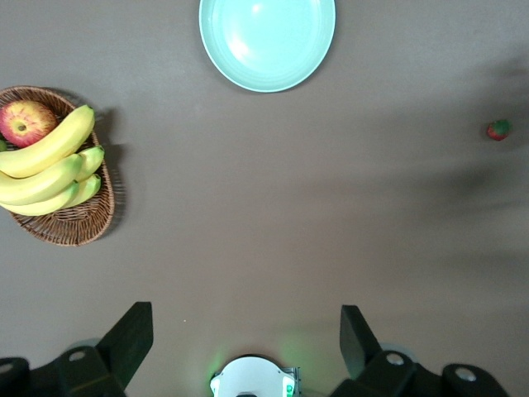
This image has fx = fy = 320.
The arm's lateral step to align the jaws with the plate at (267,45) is 1.0 cm right.
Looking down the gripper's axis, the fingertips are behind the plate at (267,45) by 35.2 cm.
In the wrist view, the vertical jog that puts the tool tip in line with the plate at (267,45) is 27.4 cm up.
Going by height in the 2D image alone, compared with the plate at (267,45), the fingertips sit lower.
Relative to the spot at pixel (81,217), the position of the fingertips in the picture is lower.
